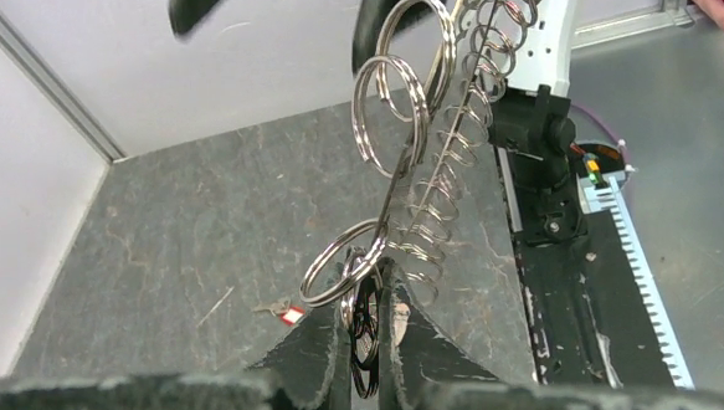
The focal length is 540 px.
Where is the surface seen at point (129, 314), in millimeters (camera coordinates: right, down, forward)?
(-324, 153, 751)

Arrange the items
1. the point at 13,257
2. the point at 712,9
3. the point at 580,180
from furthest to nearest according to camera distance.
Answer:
the point at 13,257, the point at 712,9, the point at 580,180

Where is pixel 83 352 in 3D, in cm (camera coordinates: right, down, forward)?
(-37.9, 20.1, 73.4)

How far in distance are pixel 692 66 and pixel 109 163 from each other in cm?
100.6

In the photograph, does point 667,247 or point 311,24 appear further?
point 311,24

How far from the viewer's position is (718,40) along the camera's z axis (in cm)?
73.0

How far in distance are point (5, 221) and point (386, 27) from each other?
2.727 ft

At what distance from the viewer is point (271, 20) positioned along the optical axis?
0.855m

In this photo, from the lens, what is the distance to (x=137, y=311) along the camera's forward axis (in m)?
0.751

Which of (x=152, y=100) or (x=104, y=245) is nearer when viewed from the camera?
(x=104, y=245)

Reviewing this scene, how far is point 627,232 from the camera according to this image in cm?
58.3

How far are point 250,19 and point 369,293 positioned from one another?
81.8 centimetres

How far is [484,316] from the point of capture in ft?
1.895

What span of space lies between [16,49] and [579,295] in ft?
3.046

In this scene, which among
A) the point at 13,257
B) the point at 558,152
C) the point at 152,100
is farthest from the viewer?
the point at 152,100

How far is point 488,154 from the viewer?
28.78 inches

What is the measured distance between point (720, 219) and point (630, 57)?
0.309m

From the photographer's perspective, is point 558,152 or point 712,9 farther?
point 712,9

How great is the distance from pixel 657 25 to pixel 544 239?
16.76 inches

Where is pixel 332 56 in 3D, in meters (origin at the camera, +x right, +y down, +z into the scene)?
(-0.049, -0.248, 0.900)

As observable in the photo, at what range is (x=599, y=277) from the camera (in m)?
0.560

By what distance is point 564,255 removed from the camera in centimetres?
59.0

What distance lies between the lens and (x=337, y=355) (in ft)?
0.281
